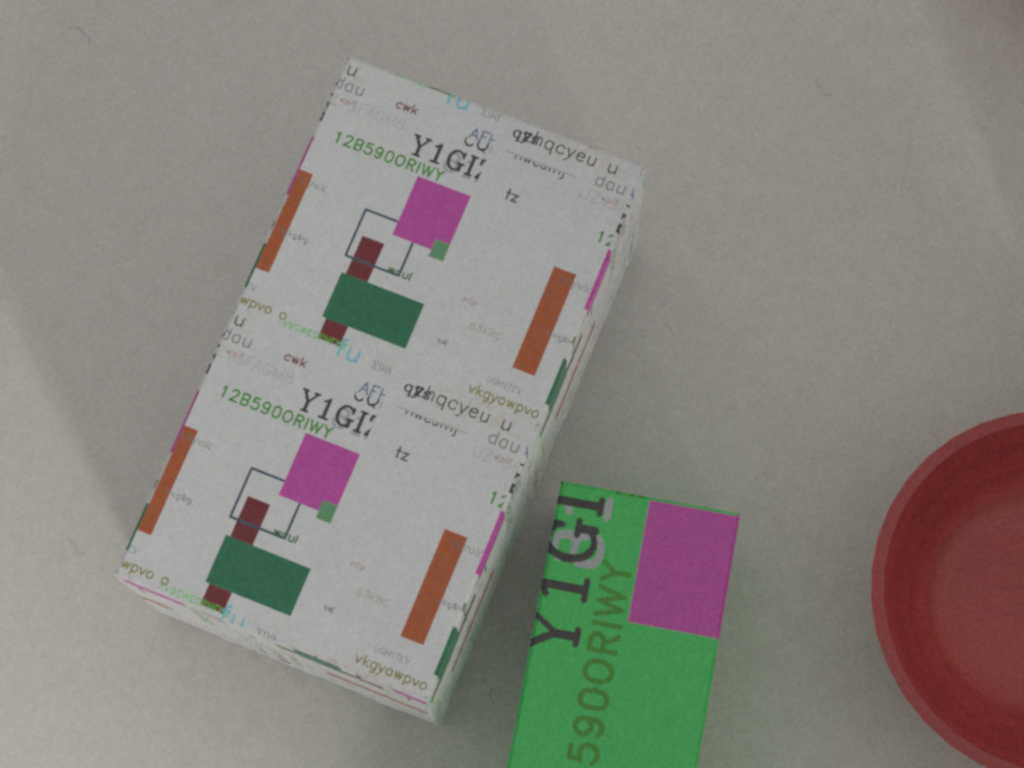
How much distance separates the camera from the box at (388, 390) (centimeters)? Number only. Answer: 47.2
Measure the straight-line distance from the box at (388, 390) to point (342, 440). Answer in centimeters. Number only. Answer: 1.5
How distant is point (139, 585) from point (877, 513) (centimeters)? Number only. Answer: 18.1
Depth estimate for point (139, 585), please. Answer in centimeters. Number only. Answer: 46.3
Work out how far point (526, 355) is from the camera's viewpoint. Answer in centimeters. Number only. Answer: 47.3
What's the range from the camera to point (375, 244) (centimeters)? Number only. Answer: 48.0
